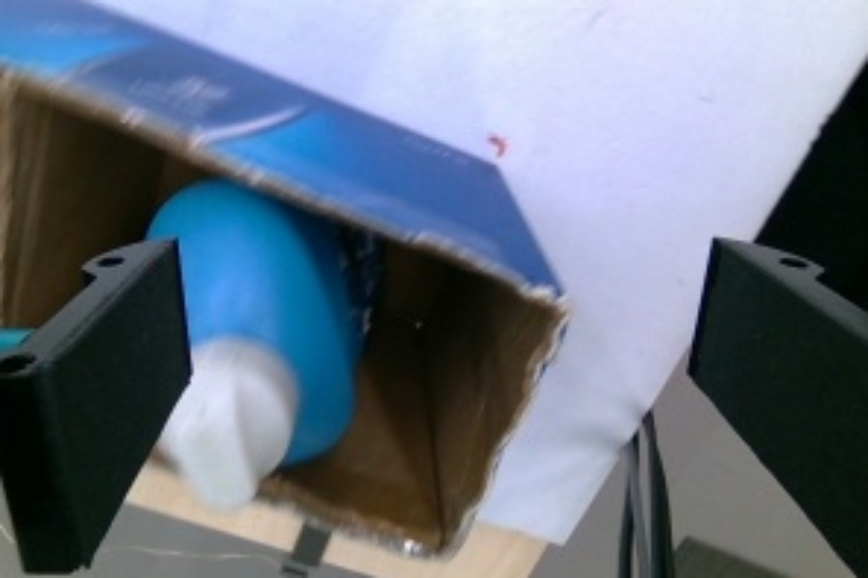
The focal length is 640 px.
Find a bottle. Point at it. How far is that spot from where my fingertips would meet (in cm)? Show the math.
Where the fingertips would meet: at (438, 300), depth ≈ 11.4 cm
Bottle: at (277, 280), depth ≈ 16.5 cm
Forward = object depth - fingertip depth = 16.5 - 11.4 = 5.1 cm
Right of the fingertips ≈ -3.7 cm
Down from the fingertips ≈ -0.2 cm
Distance = √(forward² + right² + down²) = √(5.1² + (-3.7)² + (-0.2)²) = 6.3 cm
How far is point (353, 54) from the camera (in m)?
0.304
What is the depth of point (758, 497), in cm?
118.6
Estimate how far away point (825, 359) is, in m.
0.075
